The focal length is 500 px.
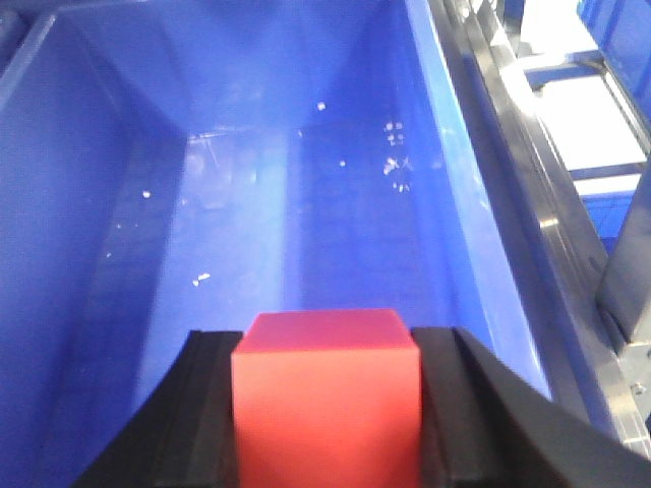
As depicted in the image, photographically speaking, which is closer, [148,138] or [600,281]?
[600,281]

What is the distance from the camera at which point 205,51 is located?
20.40 inches

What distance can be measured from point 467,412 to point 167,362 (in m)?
0.380

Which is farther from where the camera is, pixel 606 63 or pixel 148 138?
pixel 606 63

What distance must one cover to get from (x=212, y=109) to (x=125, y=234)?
0.557ft

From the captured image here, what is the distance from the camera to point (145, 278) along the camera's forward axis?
478 millimetres

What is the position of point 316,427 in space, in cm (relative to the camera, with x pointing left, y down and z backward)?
(0.2, 3.7, -9.3)

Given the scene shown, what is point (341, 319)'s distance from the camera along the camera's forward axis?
0.115m

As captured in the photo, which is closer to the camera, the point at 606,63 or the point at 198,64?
the point at 198,64

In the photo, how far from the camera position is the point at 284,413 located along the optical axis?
93 millimetres

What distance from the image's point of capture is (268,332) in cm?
10.5

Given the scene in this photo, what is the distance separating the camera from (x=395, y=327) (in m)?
0.107

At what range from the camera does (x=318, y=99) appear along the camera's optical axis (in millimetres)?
569

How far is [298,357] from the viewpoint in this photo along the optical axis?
0.300 feet

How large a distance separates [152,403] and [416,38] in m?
0.364

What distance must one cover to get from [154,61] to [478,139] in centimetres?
35.5

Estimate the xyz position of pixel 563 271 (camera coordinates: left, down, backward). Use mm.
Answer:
(-193, 36, -417)

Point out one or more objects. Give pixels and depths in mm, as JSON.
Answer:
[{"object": "small matte bright red cube", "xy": [326, 408], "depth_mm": 92}]
